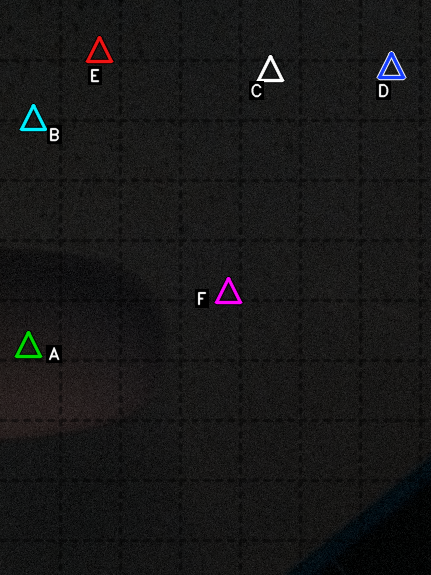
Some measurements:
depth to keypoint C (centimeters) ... 27.7
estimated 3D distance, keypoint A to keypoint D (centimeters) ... 29.5
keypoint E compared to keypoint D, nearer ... keypoint E
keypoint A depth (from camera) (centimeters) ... 6.2
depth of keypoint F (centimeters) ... 32.9
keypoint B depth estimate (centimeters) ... 22.4
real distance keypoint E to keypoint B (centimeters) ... 3.1
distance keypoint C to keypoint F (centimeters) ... 10.4
